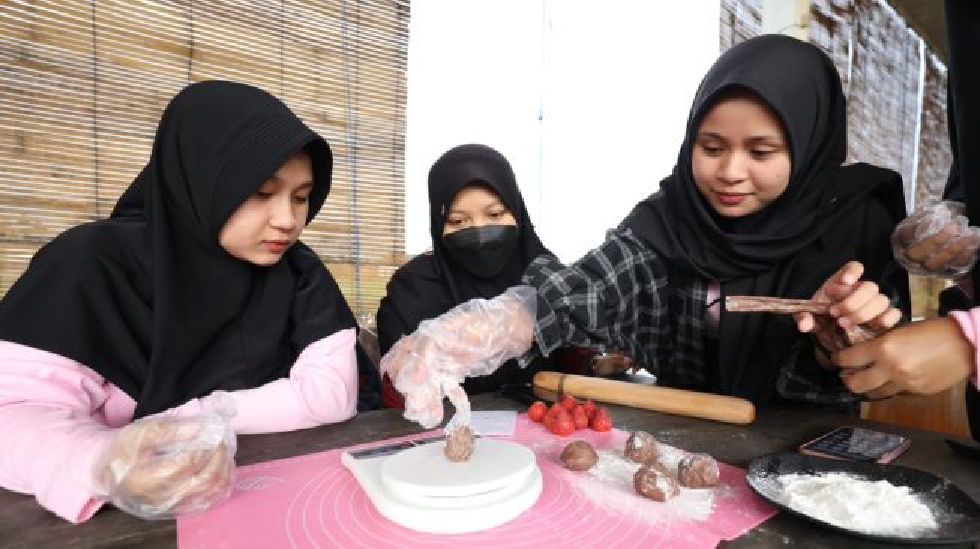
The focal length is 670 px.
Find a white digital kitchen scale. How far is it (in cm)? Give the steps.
Position in the image: (447, 483)
Endpoints: (354, 477), (541, 488)
Size in pixels = √((541 - 354)² + (488 - 477)²) = 187 px
True size ≈ 19.0 cm
Distance = focal length × true size / size in pixels = 670 × 19.0 / 187 = 68.1 cm
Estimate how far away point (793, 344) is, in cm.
110.7
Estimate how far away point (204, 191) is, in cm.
103.2
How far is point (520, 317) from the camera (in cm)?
111.9
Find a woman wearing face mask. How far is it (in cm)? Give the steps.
Position in the image: (464, 255)
Endpoints: (401, 405), (494, 150)
Size in pixels = √((494 - 401)² + (405 - 150)²) = 271 px
True size ≈ 66.0 cm
Distance = focal length × true size / size in pixels = 670 × 66.0 / 271 = 163.2 cm
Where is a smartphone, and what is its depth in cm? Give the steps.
Position in the image: (857, 444)
Endpoints: (800, 446), (910, 444)
Size in pixels = √((910 - 800)² + (446 - 444)²) = 110 px
True size ≈ 14.2 cm
Distance = focal length × true size / size in pixels = 670 × 14.2 / 110 = 86.5 cm
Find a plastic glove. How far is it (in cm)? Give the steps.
Position in the image: (459, 351)
Endpoints: (402, 393), (536, 294)
Size in pixels = √((536 - 402)² + (393 - 294)²) = 167 px
True size ≈ 25.5 cm
Distance = focal length × true size / size in pixels = 670 × 25.5 / 167 = 102.3 cm
